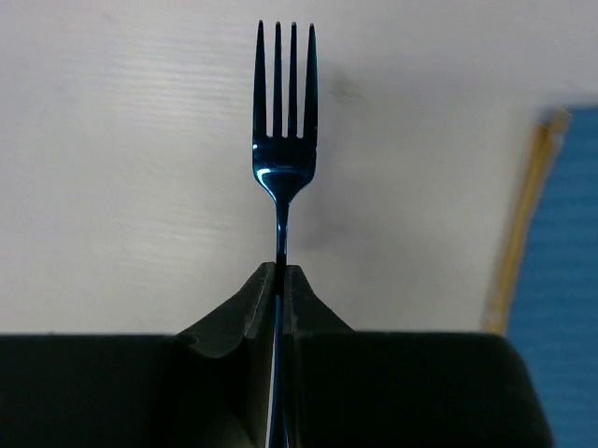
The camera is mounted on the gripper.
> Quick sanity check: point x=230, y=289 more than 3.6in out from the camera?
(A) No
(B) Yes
(B)
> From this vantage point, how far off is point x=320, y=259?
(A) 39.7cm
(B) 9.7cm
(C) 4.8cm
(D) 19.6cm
(D)
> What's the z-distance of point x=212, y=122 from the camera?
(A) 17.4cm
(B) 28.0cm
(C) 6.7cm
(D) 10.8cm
(A)
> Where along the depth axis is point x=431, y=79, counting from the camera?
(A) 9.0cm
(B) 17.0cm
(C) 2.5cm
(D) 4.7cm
(B)
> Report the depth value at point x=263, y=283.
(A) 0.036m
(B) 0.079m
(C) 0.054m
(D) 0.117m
(D)
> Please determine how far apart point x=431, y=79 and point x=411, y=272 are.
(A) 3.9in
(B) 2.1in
(A)
